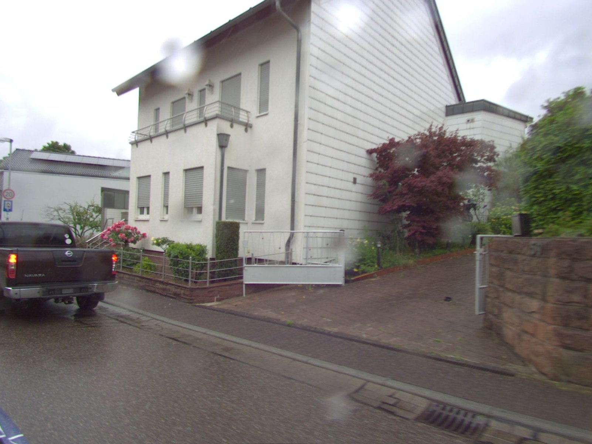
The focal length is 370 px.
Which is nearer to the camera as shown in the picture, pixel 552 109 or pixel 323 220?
pixel 552 109

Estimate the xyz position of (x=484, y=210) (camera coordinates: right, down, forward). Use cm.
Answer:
(760, -46, 1528)

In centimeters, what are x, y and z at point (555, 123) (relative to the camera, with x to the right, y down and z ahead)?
(389, -144, 574)

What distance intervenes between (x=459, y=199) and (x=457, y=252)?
1.72 m

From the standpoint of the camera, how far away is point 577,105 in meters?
5.51

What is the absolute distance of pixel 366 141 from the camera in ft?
37.2

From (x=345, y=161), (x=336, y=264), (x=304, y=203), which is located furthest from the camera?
(x=345, y=161)

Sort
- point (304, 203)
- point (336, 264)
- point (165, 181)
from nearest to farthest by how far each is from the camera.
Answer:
1. point (336, 264)
2. point (304, 203)
3. point (165, 181)

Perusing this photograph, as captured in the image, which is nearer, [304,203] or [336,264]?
[336,264]

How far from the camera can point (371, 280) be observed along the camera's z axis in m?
8.90

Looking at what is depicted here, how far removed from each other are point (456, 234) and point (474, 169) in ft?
6.95

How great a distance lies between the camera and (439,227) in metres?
10.7

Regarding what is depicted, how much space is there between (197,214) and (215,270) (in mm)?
1772

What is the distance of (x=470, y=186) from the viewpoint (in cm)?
1142

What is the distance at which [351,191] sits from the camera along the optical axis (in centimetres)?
1076

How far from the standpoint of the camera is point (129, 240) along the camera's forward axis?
11.5 m

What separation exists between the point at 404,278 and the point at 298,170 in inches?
142

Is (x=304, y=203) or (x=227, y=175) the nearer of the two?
(x=304, y=203)

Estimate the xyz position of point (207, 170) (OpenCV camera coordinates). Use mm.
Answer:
(-2410, -1366, 9951)

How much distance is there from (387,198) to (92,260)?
759 cm

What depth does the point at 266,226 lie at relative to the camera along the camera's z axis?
33.0 feet

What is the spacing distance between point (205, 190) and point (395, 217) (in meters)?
6.53

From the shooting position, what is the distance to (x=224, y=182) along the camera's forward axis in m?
9.97
